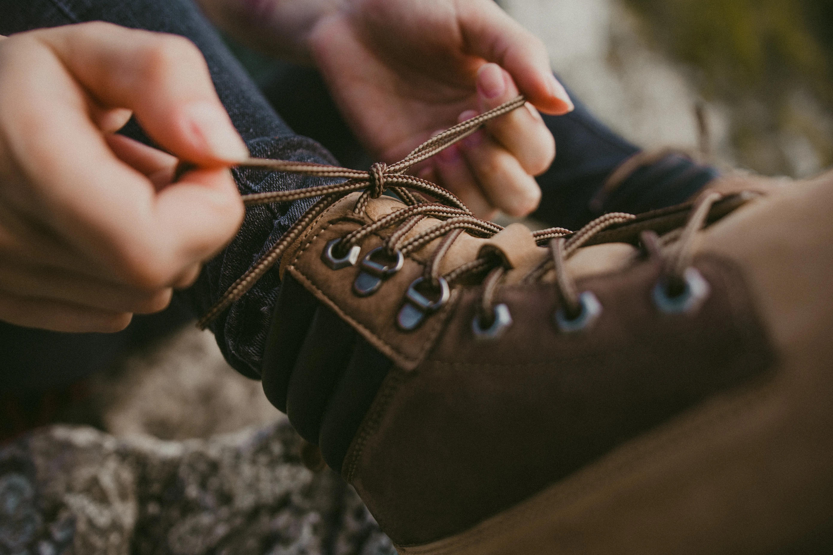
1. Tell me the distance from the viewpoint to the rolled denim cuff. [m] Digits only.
0.229
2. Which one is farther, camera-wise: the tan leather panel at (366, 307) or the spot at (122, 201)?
tan leather panel at (366, 307)
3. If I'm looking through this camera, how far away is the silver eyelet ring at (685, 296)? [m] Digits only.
0.157
